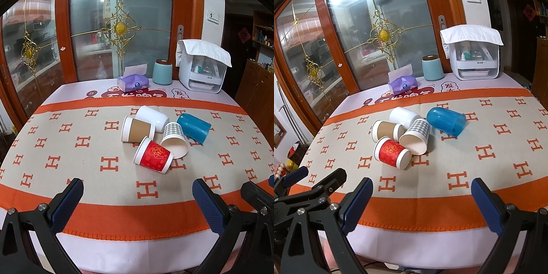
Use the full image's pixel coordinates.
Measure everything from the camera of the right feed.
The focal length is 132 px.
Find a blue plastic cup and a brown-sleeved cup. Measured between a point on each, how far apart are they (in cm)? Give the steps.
Blue plastic cup: at (446, 121), depth ≈ 35.2 cm
Brown-sleeved cup: at (387, 131), depth ≈ 37.4 cm
Offset across the image ≈ 16.9 cm
Depth offset = 37.4 - 35.2 = 2.2 cm
Distance = √(offset across the image² + depth offset²) = √(16.9² + 2.2²) = 17.0 cm
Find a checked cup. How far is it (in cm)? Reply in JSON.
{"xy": [416, 136], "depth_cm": 31.4}
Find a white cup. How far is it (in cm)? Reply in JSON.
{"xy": [403, 117], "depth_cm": 40.7}
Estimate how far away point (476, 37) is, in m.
0.42
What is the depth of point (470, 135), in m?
0.37
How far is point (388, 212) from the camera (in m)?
0.26
